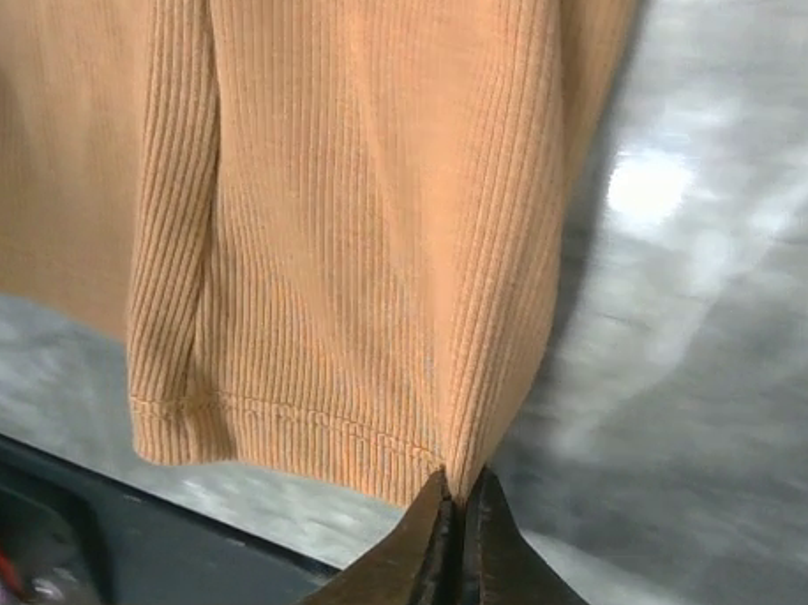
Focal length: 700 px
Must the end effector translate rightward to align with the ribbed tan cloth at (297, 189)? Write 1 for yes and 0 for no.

0

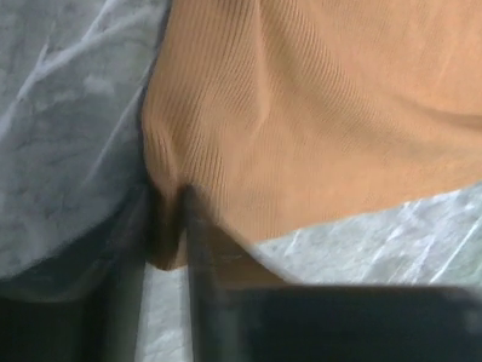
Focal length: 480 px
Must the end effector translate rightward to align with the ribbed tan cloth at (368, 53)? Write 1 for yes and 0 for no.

1

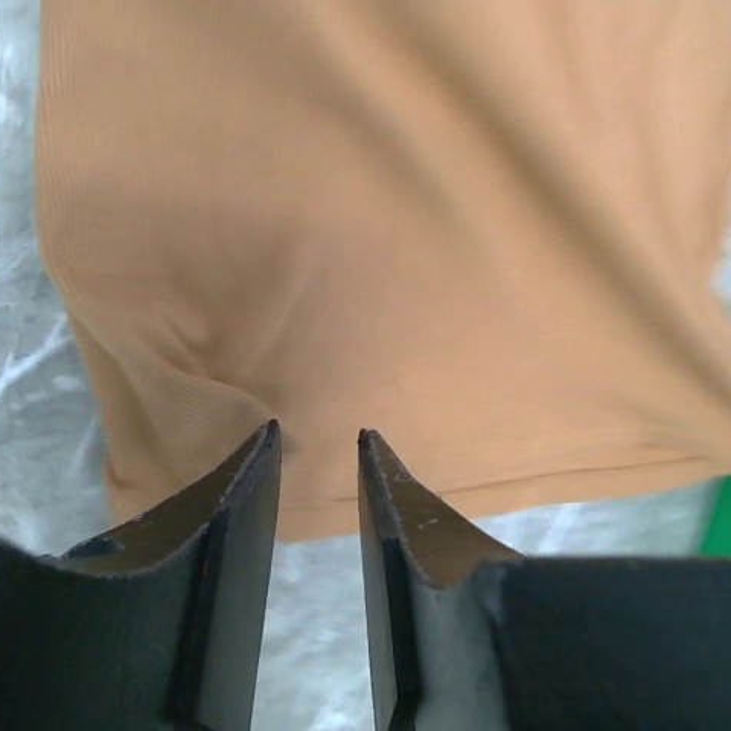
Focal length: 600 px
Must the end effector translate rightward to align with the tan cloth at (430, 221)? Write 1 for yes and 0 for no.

1

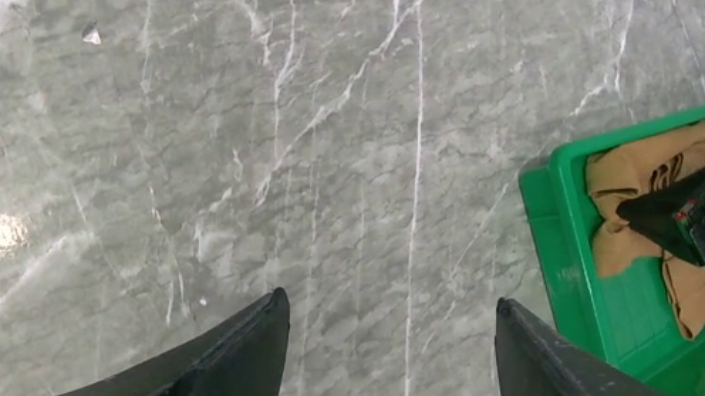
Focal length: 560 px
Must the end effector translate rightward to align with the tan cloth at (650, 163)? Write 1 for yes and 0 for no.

1

